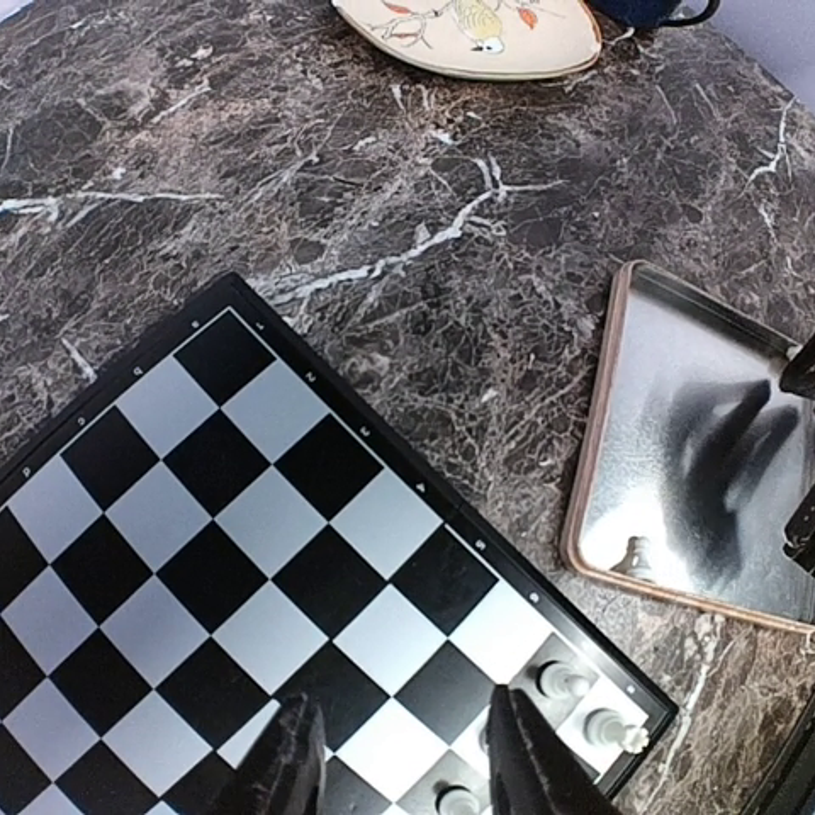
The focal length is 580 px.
Aligning the claw with the round plate at column 506, row 41 in the end effector's frame takes 0.074 m to the right and 0.180 m up.
I need to move sideways to line up with the metal tray at column 703, row 457, and the move is 0.158 m to the right.
The arm's lateral step to align the jaws with the board at column 216, row 544 is 0.070 m to the left.
In the pointing direction, the distance still to close between the jaws and the board at column 216, row 544 is 0.109 m.
